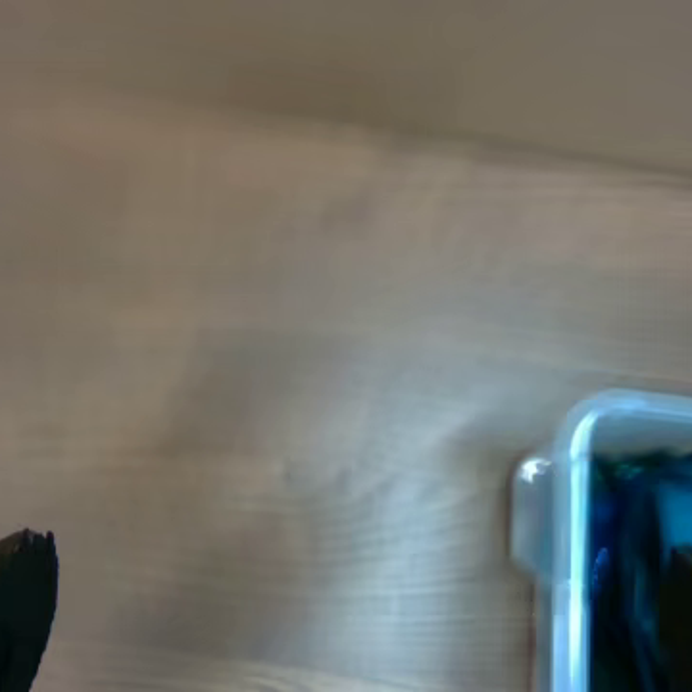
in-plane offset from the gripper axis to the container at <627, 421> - right by 5.1 inches, then down by 3.6 inches
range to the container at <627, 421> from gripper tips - 9.5 inches
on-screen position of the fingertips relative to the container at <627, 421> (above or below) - below
